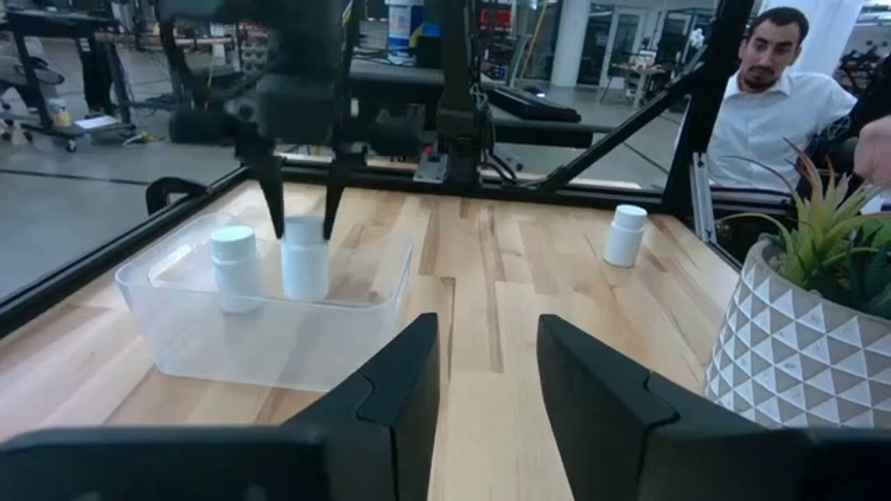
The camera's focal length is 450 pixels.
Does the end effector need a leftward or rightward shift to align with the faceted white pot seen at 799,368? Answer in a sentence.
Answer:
The faceted white pot seen at 799,368 lies to the gripper's right.
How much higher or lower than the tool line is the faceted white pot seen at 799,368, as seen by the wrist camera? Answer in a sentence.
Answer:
In the end effector frame, the vertical misalignment between the approach axis and the faceted white pot seen at 799,368 is 10.6 cm down.
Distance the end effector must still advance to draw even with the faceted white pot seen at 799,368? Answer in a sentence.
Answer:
Along where the gripper points, the separation between its tips and the faceted white pot seen at 799,368 is 14.2 cm.
